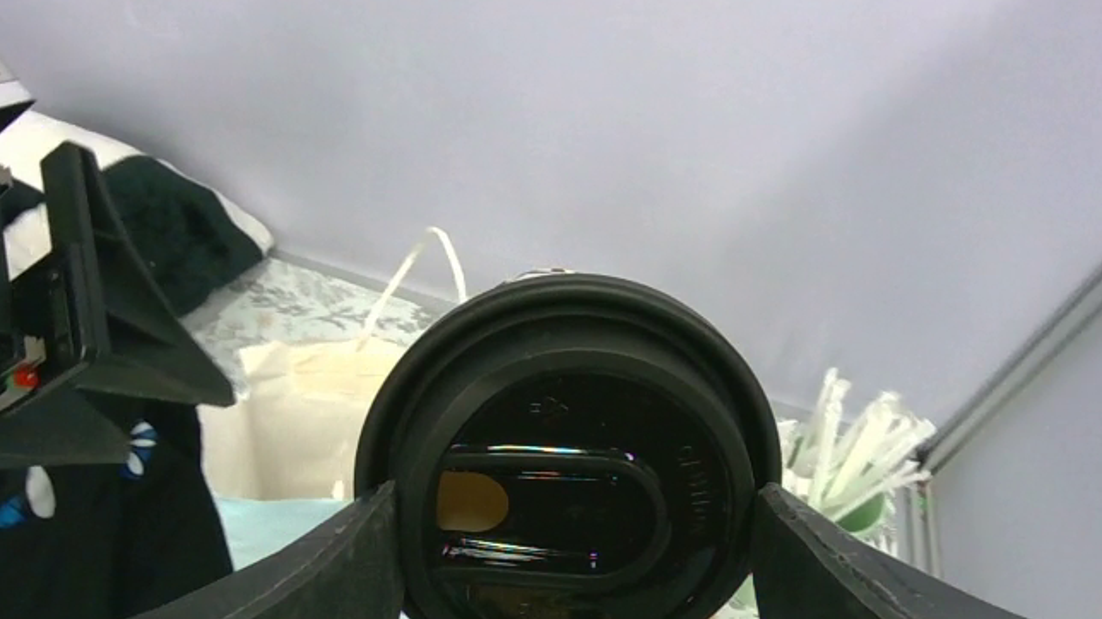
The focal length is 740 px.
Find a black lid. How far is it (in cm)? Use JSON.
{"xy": [572, 428], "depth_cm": 14.0}
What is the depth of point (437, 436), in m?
0.134
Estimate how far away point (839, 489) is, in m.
0.636
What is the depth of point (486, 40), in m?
0.657
